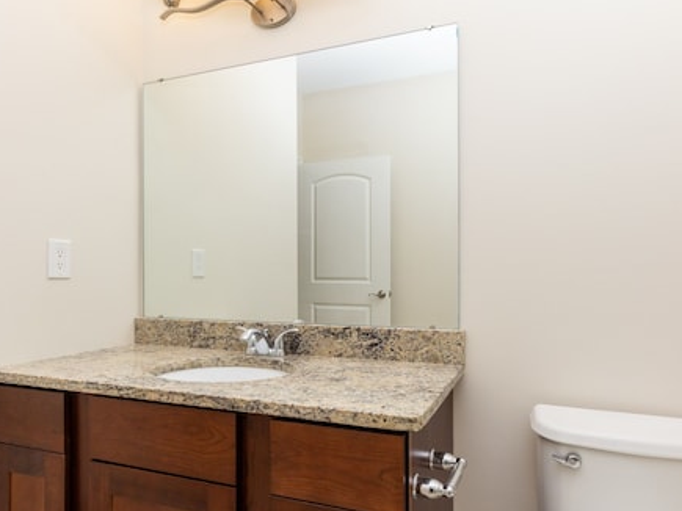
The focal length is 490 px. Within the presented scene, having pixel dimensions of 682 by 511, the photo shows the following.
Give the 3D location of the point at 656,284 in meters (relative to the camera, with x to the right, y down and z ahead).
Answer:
(0.79, 0.07, 1.22)

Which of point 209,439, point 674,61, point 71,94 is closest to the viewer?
point 209,439

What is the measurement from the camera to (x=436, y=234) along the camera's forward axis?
143 cm

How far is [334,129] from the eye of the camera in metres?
1.58

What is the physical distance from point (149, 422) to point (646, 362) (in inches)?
47.8

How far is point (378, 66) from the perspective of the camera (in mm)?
1522

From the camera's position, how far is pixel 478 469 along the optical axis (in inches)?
53.4

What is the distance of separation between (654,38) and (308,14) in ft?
3.26

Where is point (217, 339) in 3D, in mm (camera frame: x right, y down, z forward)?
(-425, 290, 1664)

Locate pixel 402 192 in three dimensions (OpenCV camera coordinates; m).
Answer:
(0.18, -0.19, 1.49)

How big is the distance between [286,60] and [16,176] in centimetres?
88

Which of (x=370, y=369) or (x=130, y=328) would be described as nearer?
(x=370, y=369)

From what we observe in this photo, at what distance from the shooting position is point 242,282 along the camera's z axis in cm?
171

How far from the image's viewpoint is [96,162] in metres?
1.63

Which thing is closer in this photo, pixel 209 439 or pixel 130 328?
pixel 209 439

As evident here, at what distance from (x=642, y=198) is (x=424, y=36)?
75cm

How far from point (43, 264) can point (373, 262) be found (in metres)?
0.97

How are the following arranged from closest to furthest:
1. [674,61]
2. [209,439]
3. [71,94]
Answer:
[209,439] < [674,61] < [71,94]

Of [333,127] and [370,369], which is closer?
[370,369]

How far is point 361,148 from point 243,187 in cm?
47

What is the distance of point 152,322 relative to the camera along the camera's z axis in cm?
174

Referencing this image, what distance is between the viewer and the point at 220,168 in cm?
178

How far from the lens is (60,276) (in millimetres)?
1477
